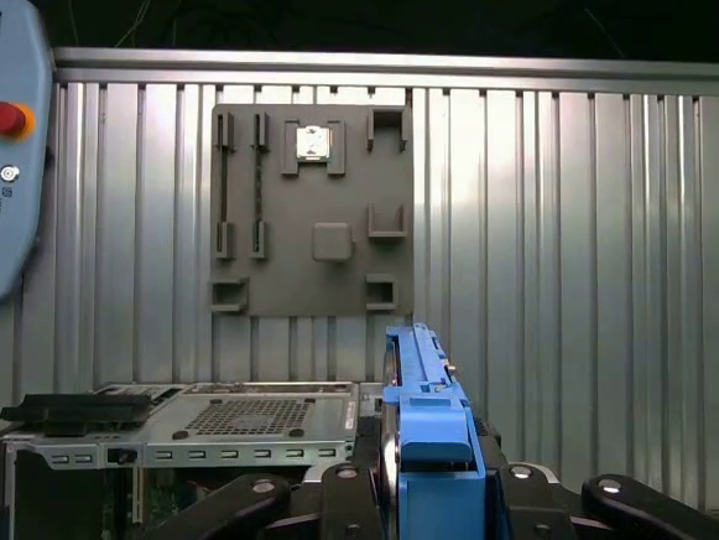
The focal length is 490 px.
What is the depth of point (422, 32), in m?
1.350
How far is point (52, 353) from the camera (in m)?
0.492
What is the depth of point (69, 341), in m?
0.494
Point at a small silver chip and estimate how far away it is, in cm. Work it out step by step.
Location: (313, 140)
Edges: (313, 125), (313, 161)
Size in the image = 161 - 125 = 36 px
Actual size: about 3.6 cm
Distance = focal length * actual size / size in the image = 490 * 3.6 / 36 = 49.0 cm
